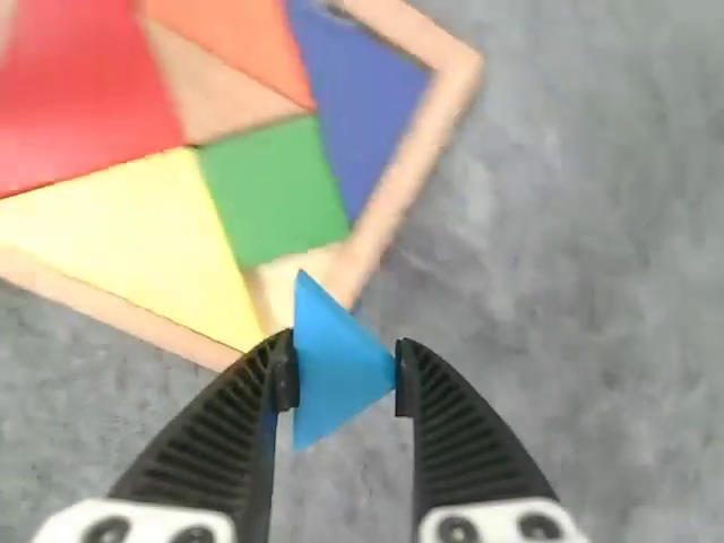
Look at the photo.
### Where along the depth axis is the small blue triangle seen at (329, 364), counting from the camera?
roughly 12.3 centimeters

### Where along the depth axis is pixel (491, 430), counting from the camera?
roughly 9.4 centimeters

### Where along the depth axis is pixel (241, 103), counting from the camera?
roughly 14.9 centimeters

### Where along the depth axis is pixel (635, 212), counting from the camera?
roughly 17.7 centimeters

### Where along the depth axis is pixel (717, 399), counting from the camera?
roughly 20.2 centimeters

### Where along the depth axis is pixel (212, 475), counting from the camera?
roughly 8.4 centimeters

